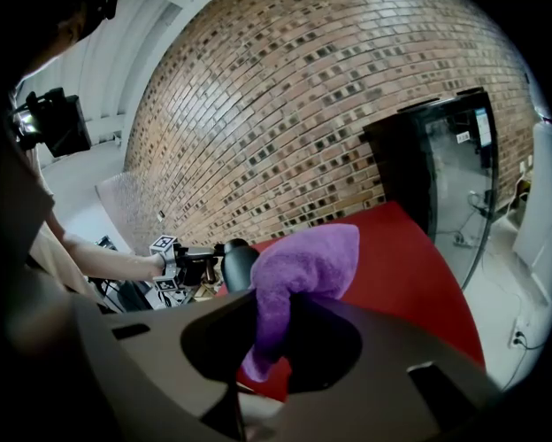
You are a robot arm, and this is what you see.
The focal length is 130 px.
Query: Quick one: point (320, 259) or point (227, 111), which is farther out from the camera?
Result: Point (227, 111).
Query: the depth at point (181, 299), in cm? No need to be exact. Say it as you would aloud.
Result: One hundred seventy-two centimetres.
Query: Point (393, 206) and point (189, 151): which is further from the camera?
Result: Point (189, 151).
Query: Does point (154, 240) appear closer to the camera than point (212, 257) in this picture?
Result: No.
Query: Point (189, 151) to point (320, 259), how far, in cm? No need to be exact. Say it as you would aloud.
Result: One hundred seventeen centimetres.
